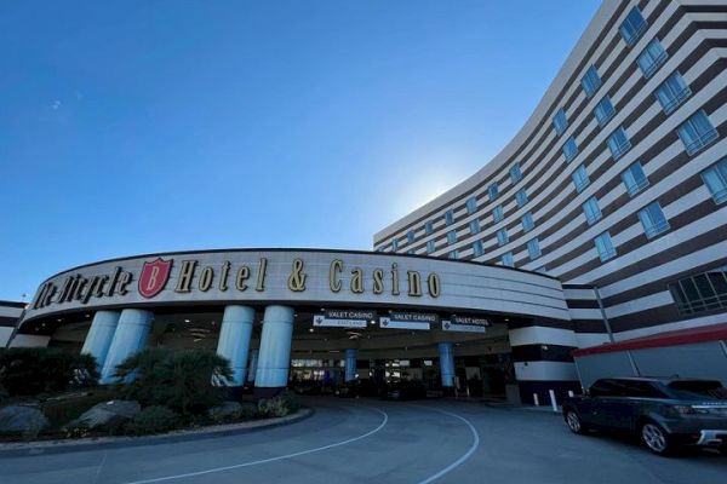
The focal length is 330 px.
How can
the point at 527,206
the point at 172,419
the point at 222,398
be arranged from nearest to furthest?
the point at 172,419
the point at 222,398
the point at 527,206

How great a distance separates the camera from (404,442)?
34.7ft

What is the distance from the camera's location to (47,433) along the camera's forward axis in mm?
11461

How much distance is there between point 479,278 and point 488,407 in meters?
8.41

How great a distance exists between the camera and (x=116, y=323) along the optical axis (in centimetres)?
2359

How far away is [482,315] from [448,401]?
27.9ft

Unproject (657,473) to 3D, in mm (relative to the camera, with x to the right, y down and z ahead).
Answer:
(5907, 4665, 6727)

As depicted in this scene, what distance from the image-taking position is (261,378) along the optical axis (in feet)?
63.7

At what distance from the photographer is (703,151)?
19.4 metres

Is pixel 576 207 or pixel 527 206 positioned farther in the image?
pixel 527 206

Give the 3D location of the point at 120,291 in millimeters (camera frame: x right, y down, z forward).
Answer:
(-16484, 3330, 22703)

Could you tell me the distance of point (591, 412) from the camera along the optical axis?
1062cm

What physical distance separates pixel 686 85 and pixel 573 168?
989 centimetres

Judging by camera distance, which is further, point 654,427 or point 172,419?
point 172,419

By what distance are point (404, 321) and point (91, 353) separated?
1997 centimetres

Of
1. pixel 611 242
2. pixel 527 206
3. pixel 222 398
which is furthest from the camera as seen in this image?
pixel 527 206

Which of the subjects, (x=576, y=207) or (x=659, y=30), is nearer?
(x=659, y=30)

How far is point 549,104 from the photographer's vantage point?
3453 centimetres

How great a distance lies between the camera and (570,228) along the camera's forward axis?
98.5 ft

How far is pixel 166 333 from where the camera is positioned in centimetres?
3488

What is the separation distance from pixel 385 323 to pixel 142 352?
12.8 meters

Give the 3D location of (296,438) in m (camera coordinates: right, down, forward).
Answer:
(-2.33, 6.82, 11.59)

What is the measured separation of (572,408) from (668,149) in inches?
773
